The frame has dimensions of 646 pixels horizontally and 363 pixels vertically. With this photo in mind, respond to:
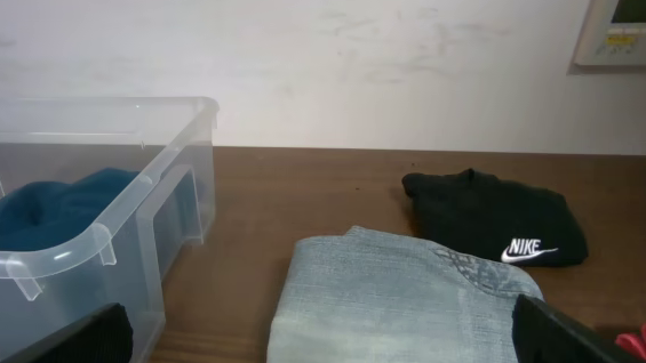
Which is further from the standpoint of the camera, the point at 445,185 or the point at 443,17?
the point at 443,17

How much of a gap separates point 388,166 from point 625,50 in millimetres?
356

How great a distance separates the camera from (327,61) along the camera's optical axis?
0.562 metres

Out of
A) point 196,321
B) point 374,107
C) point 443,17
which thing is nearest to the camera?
point 196,321

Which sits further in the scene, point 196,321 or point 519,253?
point 519,253

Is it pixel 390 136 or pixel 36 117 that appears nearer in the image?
pixel 36 117

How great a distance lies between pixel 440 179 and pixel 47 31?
2.045ft

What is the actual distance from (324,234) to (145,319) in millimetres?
199

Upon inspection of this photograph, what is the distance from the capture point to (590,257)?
0.387m

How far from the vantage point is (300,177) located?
0.538 m

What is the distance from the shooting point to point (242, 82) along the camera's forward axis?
0.582 m

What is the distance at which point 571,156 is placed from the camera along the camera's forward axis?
1.978 ft

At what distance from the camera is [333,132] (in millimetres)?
617

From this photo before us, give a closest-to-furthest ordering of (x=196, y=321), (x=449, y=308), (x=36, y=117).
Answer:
(x=449, y=308) → (x=196, y=321) → (x=36, y=117)

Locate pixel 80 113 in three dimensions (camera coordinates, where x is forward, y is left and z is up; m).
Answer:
(0.403, 0.272, 0.077)

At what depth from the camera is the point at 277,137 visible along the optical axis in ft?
2.048

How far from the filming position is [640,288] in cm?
34.9

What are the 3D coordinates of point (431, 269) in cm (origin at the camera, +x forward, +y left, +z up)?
(28.4, -8.2, -6.7)

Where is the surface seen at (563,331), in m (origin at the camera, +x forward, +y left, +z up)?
(0.073, -0.047, -0.029)

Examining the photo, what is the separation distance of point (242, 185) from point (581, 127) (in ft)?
1.739

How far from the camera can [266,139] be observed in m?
0.627

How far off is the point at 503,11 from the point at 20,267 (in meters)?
0.597

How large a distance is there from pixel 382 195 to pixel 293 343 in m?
0.282
